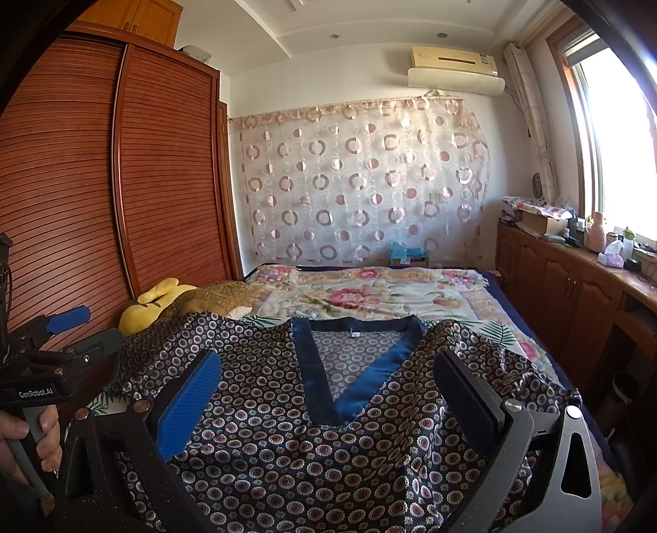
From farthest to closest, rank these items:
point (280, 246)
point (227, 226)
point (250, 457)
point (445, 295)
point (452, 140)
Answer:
point (280, 246), point (452, 140), point (227, 226), point (445, 295), point (250, 457)

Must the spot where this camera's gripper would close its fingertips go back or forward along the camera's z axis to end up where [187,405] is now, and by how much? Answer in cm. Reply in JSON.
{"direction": "back", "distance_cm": 5.3}

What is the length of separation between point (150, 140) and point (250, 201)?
4.729 feet

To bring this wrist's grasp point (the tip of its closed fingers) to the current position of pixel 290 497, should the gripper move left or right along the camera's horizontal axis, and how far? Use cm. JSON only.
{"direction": "left", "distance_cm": 3.6}

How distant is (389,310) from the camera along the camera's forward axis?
1011mm

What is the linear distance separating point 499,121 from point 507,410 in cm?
240.5

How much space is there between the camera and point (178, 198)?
101.7cm

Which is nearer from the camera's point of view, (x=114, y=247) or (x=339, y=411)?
(x=339, y=411)

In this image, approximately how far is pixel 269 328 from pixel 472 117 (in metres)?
2.20

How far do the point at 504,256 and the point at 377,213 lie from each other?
1.13 metres

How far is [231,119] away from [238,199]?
0.82 meters

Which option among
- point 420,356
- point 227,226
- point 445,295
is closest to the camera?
point 420,356

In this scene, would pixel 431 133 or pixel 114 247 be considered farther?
pixel 431 133

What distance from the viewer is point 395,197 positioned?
1927 millimetres

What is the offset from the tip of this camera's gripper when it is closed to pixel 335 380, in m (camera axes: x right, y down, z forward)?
(0.009, 0.098, 0.202)

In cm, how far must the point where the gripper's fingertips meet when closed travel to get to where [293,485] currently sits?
16.7

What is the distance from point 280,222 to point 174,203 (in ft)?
4.16

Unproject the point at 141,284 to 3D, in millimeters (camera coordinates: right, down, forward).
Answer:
(-763, 10, 837)

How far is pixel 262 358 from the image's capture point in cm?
38.3

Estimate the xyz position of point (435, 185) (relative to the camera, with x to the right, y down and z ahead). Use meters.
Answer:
(0.856, -0.767, 1.805)

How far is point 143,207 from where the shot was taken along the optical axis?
816mm

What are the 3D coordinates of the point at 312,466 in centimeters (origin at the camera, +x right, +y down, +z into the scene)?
(-1.6, 18.1, 20.1)

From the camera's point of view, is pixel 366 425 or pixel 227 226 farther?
pixel 227 226

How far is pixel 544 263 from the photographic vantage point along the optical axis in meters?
1.13

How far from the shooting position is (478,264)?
6.232ft

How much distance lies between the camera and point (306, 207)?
6.952 feet

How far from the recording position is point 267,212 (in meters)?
2.21
